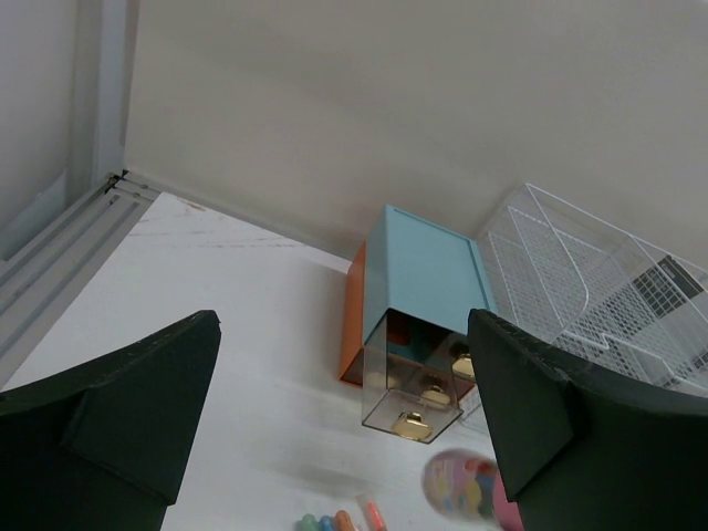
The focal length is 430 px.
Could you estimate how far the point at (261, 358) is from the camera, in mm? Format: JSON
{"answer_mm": 531}

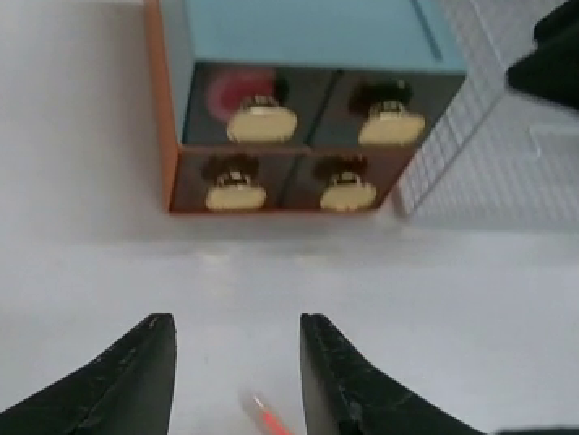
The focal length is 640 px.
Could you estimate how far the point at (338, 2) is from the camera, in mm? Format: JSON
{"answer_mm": 387}

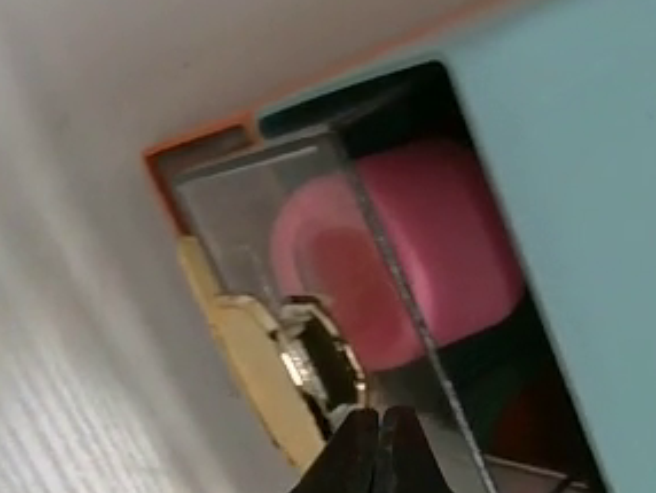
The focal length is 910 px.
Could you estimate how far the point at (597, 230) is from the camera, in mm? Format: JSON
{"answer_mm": 158}

